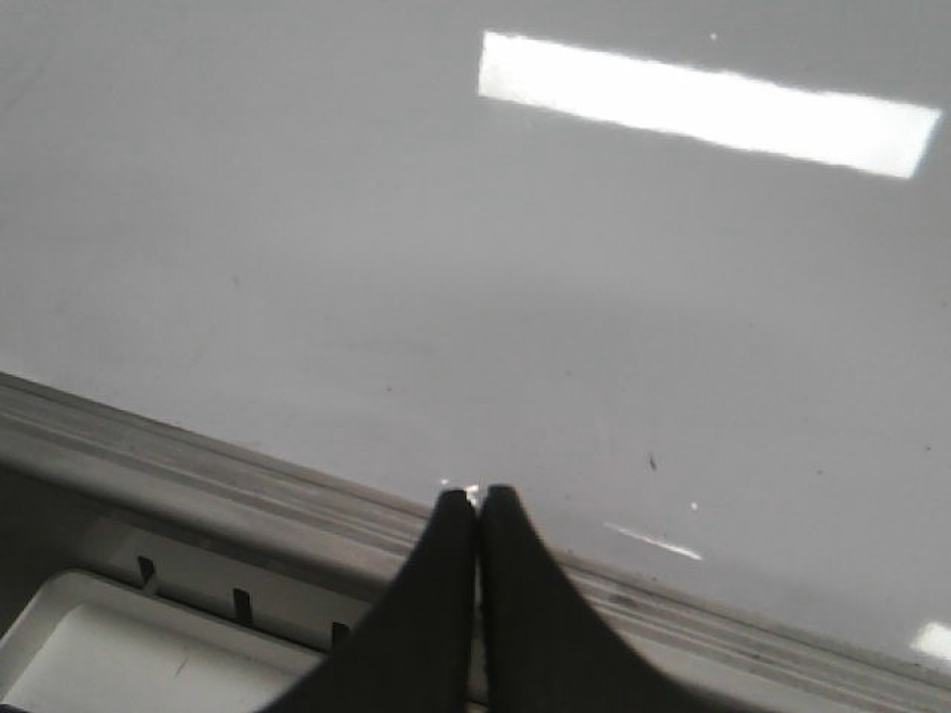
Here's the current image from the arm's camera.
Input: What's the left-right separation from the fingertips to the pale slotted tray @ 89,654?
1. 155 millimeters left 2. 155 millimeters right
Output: 1.
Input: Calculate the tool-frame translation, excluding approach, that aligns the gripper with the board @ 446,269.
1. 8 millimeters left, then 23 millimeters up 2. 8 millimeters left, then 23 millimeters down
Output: 1.
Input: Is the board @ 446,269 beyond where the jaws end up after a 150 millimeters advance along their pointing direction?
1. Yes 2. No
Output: 2.
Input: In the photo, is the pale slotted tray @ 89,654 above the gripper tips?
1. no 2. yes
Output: 1.
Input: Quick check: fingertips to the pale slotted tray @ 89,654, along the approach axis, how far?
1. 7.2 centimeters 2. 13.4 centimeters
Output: 2.
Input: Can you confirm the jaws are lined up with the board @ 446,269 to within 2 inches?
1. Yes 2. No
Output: 1.
